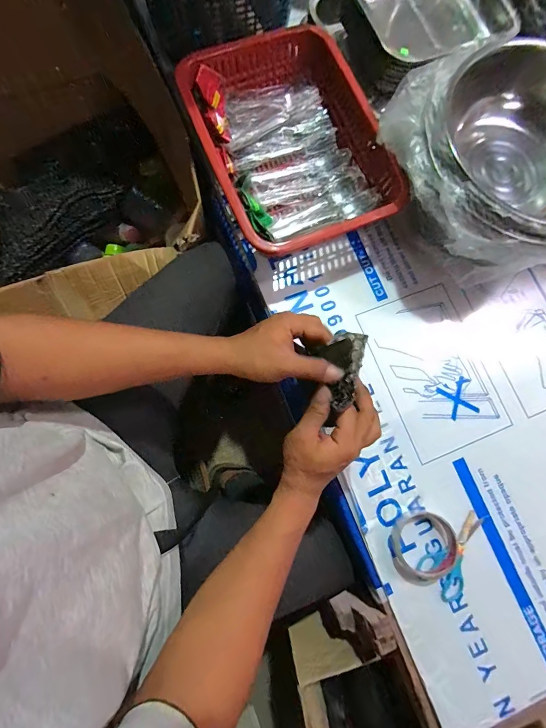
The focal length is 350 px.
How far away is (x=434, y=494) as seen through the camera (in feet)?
1.677

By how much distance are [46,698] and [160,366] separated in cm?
23.8

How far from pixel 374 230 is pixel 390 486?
0.404 meters

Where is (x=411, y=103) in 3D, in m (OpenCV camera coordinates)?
(0.192, -0.361, 0.489)

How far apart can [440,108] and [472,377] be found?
1.217 ft

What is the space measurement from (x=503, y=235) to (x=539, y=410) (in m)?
0.282

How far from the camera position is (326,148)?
0.589 meters

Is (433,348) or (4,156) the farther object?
(4,156)

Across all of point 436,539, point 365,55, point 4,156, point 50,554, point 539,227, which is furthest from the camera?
point 4,156

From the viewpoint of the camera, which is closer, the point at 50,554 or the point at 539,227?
the point at 50,554

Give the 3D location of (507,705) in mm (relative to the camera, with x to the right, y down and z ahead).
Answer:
(305, 444, 458)

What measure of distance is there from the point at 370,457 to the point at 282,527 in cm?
21.2

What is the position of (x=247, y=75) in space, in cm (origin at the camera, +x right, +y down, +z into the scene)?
(-4.2, -46.7, 57.0)

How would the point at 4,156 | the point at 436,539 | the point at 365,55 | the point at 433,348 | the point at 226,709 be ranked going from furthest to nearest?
1. the point at 4,156
2. the point at 365,55
3. the point at 433,348
4. the point at 436,539
5. the point at 226,709

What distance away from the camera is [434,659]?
1.534 feet

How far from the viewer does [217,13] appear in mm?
507

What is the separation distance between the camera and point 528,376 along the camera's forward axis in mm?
555

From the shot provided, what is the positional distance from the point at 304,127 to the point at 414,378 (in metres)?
0.447

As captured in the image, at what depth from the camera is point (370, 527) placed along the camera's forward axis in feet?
1.621

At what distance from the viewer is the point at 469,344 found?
0.563m

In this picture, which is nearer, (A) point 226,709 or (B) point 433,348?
(A) point 226,709

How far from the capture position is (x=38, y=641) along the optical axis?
0.208 metres

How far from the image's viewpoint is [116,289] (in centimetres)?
58.9
